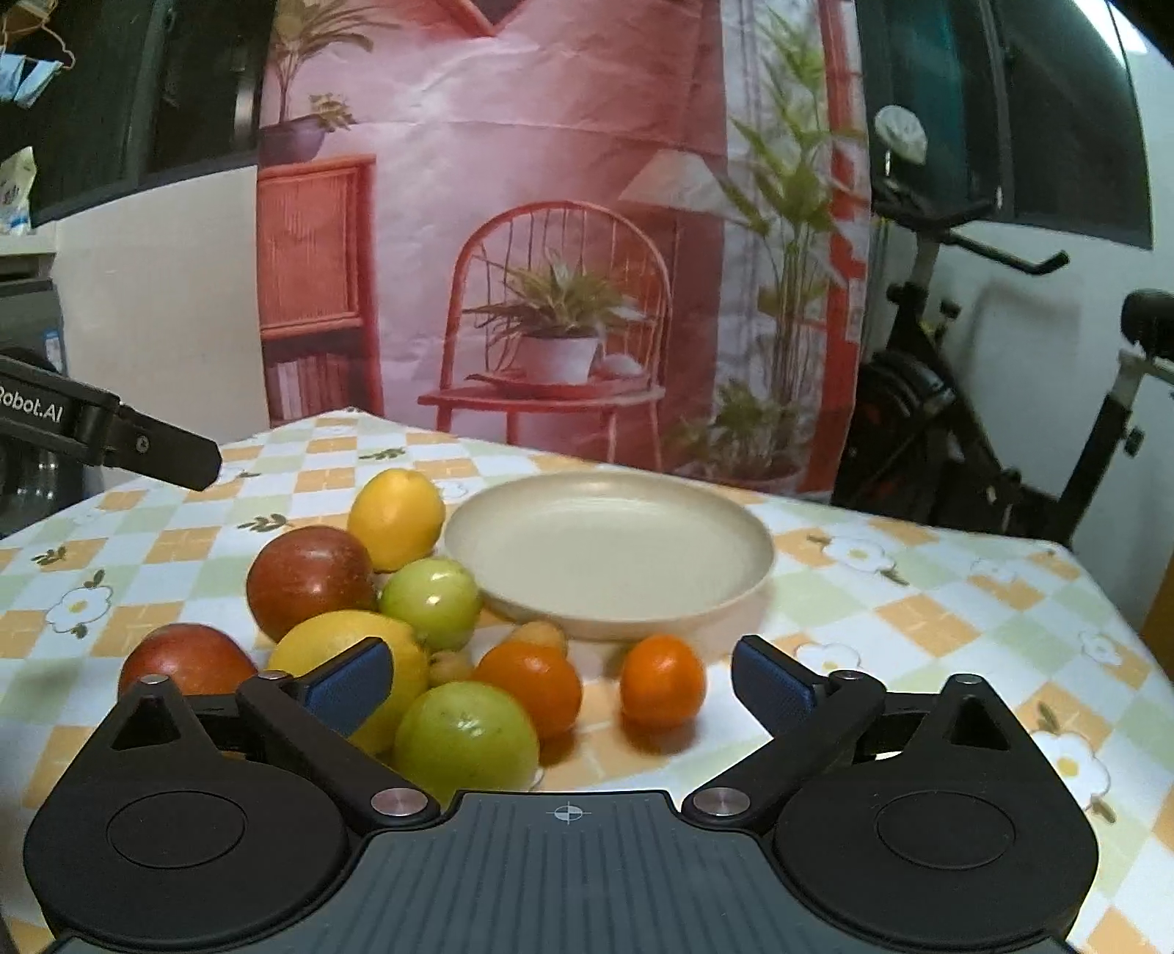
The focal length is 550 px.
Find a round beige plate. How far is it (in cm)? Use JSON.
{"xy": [610, 551], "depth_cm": 34.2}
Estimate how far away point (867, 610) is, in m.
0.283
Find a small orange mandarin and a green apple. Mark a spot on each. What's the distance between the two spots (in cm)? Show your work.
Small orange mandarin: pixel (662, 678), depth ≈ 19.8 cm
Green apple: pixel (465, 734), depth ≈ 15.4 cm
Gap across the image ≈ 6.7 cm
Depth gap = 19.8 − 15.4 = 4.4 cm
Total distance = √(gap across the image² + depth gap²) = √(6.7² + 4.4²) = 8.0 cm
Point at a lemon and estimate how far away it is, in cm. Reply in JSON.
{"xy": [396, 518], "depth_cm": 29.9}
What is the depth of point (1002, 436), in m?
1.040
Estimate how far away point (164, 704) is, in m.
0.068
